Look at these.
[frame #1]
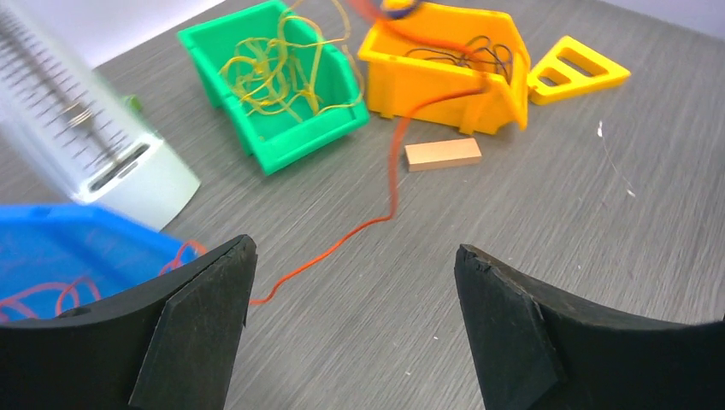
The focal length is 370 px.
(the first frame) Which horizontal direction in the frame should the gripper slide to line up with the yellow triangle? right
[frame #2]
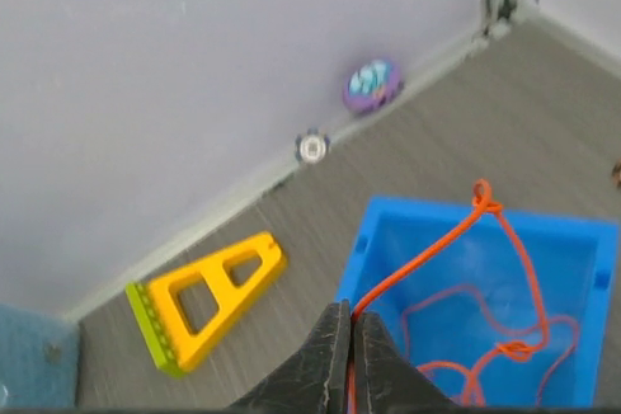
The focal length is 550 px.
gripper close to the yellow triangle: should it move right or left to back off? right
